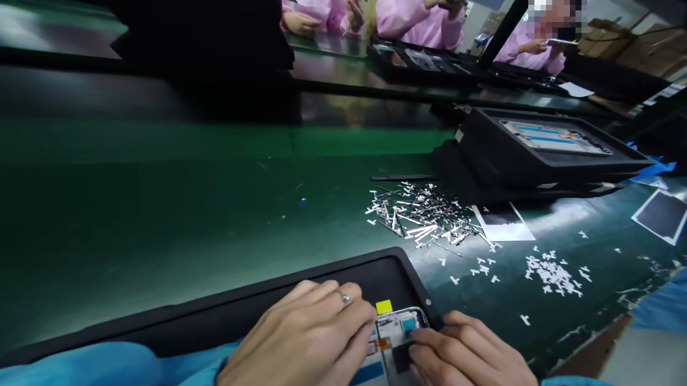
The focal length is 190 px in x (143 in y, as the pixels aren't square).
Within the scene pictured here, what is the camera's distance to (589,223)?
0.23m

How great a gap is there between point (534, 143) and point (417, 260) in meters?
0.23

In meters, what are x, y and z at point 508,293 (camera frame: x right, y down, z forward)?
(0.182, 0.150, 0.167)

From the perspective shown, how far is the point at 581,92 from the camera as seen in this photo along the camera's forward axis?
0.83 meters

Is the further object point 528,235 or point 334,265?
point 528,235

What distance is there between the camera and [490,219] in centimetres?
23.7

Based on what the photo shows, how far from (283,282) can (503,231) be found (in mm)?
281

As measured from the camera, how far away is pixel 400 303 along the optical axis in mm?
160

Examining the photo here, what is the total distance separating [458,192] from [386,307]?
0.23 m

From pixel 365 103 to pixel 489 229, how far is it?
148.6 cm

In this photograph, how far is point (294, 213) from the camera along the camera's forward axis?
0.24 meters

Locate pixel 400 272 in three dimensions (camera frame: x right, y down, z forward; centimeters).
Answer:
(5.5, 10.3, 17.4)

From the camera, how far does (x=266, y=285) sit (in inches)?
6.85

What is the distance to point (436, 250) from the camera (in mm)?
205

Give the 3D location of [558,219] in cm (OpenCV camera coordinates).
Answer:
(36.3, 5.9, 24.1)

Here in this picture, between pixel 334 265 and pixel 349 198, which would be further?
pixel 349 198

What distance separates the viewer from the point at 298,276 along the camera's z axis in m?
0.18

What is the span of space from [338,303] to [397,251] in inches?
3.50

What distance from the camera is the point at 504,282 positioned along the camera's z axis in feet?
0.57

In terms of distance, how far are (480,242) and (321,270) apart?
7.86 inches
